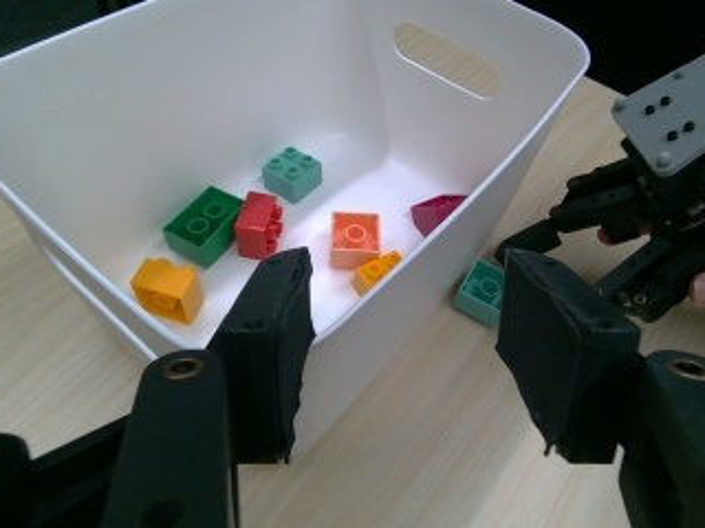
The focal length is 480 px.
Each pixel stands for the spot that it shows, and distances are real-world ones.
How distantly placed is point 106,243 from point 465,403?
0.228m

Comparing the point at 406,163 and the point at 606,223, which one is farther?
the point at 406,163

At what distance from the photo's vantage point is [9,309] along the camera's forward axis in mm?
293

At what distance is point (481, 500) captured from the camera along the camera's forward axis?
0.824 feet

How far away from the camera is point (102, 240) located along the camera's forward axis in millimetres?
272

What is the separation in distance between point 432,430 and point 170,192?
215mm

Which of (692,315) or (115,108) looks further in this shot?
(692,315)

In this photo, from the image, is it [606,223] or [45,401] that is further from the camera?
[606,223]

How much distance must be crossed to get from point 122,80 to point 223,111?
2.90 inches

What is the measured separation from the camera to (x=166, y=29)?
0.245 meters

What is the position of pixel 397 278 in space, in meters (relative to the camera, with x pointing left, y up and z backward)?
(-0.015, -0.005, -0.156)

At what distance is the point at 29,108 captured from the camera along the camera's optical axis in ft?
0.689

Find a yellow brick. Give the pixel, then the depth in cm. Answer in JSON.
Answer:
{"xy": [168, 289], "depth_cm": 26.8}

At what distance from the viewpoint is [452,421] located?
10.82 inches

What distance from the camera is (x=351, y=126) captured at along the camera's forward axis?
389 millimetres

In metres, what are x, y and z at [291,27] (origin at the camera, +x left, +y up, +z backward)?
(0.039, 0.153, -0.309)

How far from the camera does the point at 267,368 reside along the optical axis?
0.076m

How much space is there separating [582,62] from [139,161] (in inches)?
9.61
